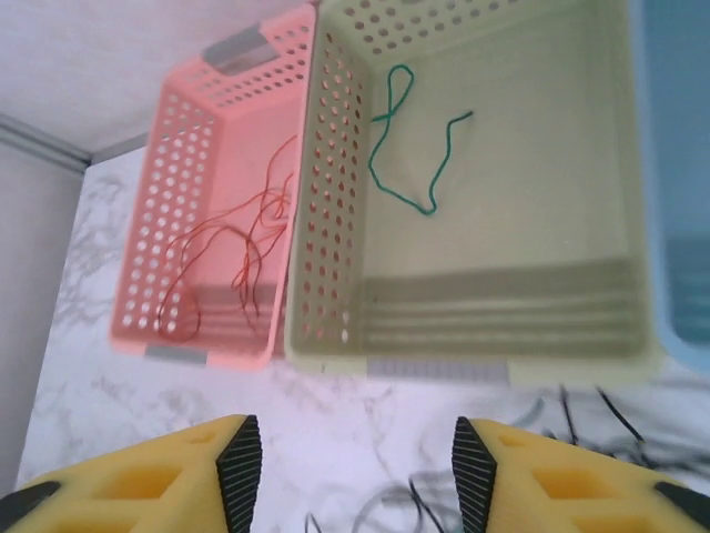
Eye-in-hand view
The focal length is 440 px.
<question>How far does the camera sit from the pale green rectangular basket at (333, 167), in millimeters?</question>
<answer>Roughly 348 millimeters.</answer>
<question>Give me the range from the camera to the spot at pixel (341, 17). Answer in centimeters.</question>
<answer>That's 35.8 centimeters.</answer>
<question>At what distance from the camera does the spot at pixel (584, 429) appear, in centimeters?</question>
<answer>Its depth is about 26.0 centimeters.</answer>
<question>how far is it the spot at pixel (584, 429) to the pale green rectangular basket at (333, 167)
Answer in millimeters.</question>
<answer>Straight line: 251 millimeters.</answer>
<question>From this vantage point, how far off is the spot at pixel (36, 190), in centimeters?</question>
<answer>Somewhere near 68.9 centimeters.</answer>
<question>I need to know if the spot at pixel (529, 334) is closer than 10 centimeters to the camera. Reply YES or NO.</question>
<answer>NO</answer>
